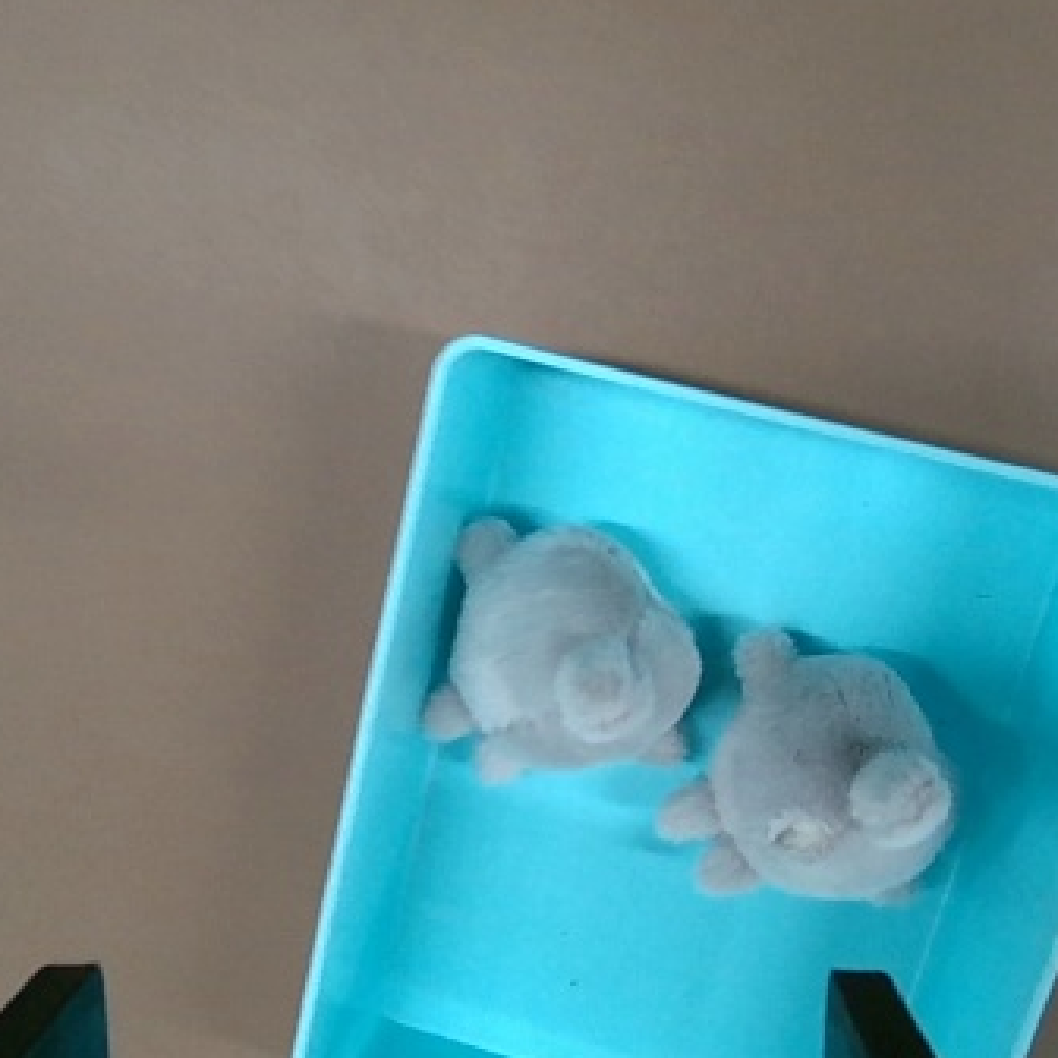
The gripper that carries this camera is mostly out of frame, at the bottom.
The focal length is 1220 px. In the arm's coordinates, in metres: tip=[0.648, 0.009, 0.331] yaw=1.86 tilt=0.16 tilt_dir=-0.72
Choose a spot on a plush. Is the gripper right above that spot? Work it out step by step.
Plush: pixel (571, 662)
Where the gripper would land: (614, 633)
Offset right in the image ≈ -0.014 m
Offset up in the image ≈ -0.009 m
Image right, in the arm's axes = (cos(yaw), sin(yaw)) = (cos(1.86), sin(1.86)) = (-0.285, 0.958)
Image up, in the arm's axes = (-sin(yaw), cos(yaw)) = (-0.958, -0.285)
Move = offset right × image right + offset up × image up = -0.014 × (-0.285, 0.958) + (-0.009) × (-0.958, -0.285) = (0.013, -0.011) m
New position = tip + move = (0.648, 0.009) + (0.013, -0.011) = (0.661, -0.002) m
Length of the move = √(0.013² + (-0.011)²) = 0.017 m
Lined up (within 0.02 m)? 0.017 < 0.02, so yes
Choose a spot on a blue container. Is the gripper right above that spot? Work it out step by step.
Blue container: pixel (555, 1046)
Where the gripper would land: (614, 633)
Offset right in the image ≈ -0.035 m
Offset up in the image ≈ -0.206 m
Image right, in the arm's axes = (cos(yaw), sin(yaw)) = (cos(1.86), sin(1.86)) = (-0.285, 0.958)
Image up, in the arm's axes = (-sin(yaw), cos(yaw)) = (-0.958, -0.285)
Move = offset right × image right + offset up × image up = -0.035 × (-0.285, 0.958) + (-0.206) × (-0.958, -0.285) = (0.207, 0.025) m
New position = tip + move = (0.648, 0.009) + (0.207, 0.025) = (0.855, 0.034) m
Length of the move = √(0.207² + 0.025²) = 0.209 m
Lined up (within 0.02 m)? 0.209 ≥ 0.02, so no
